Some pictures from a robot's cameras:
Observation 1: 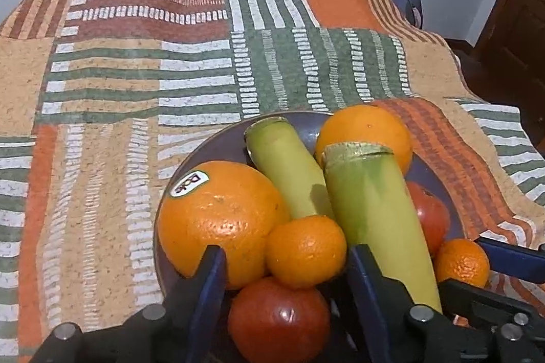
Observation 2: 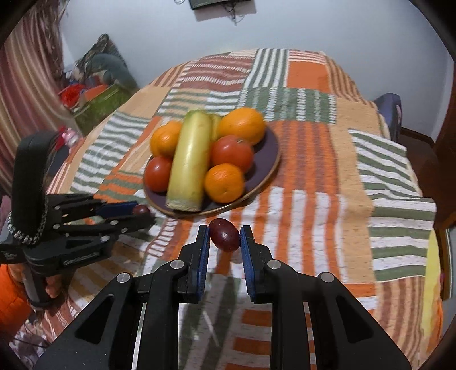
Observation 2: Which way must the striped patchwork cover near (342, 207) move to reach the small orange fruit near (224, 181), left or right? Left
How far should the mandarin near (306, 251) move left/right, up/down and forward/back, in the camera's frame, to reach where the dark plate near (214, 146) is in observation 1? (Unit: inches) Left: 2.3 in, then up: 1.9 in, then forward: 3.6 in
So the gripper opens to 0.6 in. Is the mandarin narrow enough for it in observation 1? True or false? False
